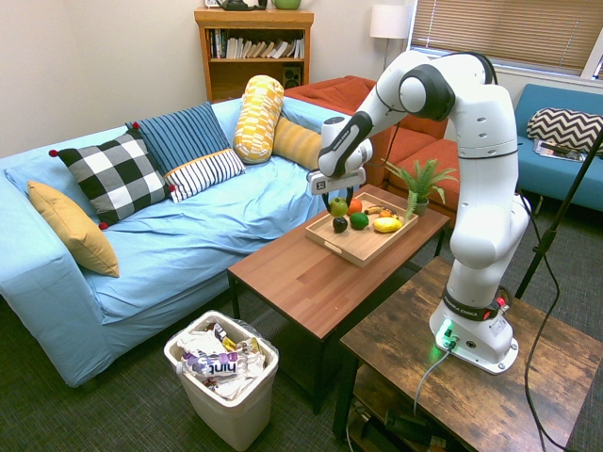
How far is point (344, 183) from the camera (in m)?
1.291
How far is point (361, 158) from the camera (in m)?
1.111
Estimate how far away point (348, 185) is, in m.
1.302
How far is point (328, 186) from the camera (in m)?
1.283
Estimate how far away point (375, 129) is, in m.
0.949
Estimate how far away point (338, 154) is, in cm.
104.2
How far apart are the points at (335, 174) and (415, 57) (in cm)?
37.5
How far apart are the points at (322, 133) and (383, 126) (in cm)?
26.2
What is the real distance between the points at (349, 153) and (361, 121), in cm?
10.4
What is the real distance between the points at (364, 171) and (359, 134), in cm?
32.5
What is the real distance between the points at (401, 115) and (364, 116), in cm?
9.2
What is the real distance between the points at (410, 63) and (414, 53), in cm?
2.9
